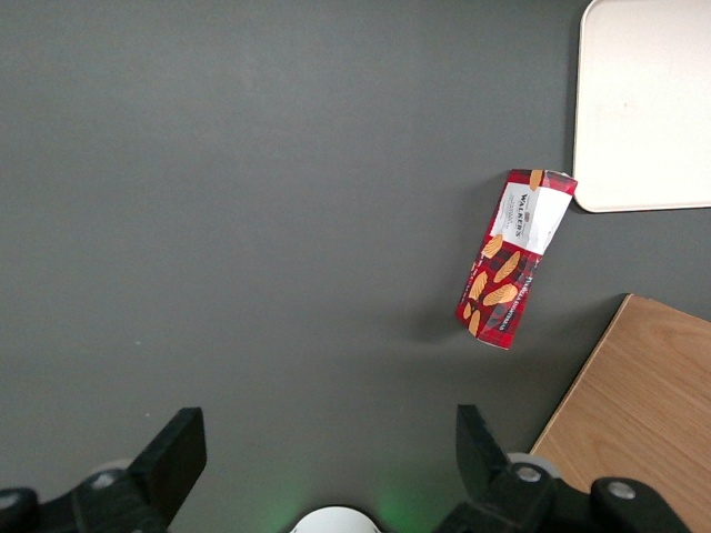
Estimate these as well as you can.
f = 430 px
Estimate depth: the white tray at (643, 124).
556 mm
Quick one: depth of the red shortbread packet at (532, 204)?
486 mm
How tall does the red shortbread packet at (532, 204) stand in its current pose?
109 mm
